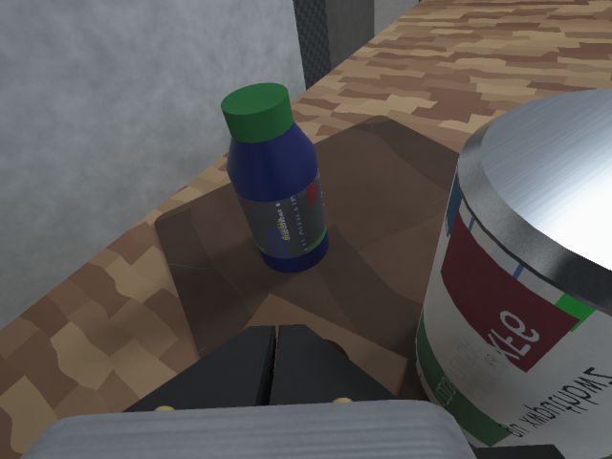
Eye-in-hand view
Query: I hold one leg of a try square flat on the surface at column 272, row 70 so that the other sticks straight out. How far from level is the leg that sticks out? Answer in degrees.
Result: ~0°
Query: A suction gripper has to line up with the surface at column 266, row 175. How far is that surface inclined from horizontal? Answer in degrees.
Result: ~63°
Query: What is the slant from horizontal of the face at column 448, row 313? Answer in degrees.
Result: ~90°
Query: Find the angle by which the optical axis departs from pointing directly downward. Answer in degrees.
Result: ~44°
